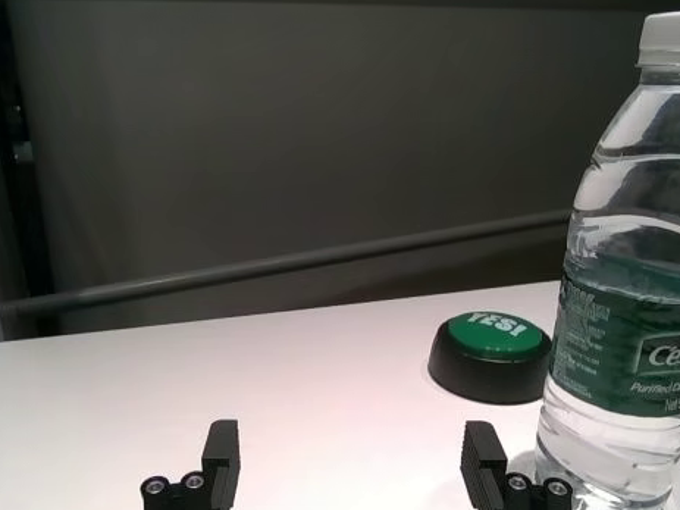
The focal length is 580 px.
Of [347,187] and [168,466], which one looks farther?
[347,187]

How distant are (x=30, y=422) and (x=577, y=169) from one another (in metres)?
1.171

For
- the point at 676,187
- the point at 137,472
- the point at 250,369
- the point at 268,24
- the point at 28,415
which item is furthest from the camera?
the point at 268,24

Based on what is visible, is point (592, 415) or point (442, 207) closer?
point (592, 415)

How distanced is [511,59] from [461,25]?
13.0cm

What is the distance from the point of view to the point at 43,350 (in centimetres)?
45.9

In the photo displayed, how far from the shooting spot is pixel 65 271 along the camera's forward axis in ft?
2.989

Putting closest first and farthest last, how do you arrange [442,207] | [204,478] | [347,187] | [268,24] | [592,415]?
[204,478] → [592,415] → [268,24] → [347,187] → [442,207]

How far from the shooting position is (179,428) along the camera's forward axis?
14.08 inches

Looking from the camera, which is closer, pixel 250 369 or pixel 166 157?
pixel 250 369

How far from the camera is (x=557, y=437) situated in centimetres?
27.1

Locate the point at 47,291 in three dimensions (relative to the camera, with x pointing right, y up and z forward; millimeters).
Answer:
(-472, -59, 910)

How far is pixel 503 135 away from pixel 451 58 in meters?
0.196

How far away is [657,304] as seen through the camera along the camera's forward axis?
23.1 centimetres

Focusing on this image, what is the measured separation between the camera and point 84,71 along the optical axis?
2.716 feet

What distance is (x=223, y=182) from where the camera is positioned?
3.136 ft

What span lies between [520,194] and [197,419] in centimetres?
100.0

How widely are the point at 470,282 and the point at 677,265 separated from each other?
99.1cm

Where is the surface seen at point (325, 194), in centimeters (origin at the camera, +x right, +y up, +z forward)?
(-2.7, 10.7, 104.0)

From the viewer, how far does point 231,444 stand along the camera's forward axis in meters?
0.160

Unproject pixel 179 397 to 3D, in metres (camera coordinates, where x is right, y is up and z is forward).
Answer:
(-0.112, -0.099, 0.393)

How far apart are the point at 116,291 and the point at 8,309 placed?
20.1cm

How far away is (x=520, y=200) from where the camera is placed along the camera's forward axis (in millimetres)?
1225
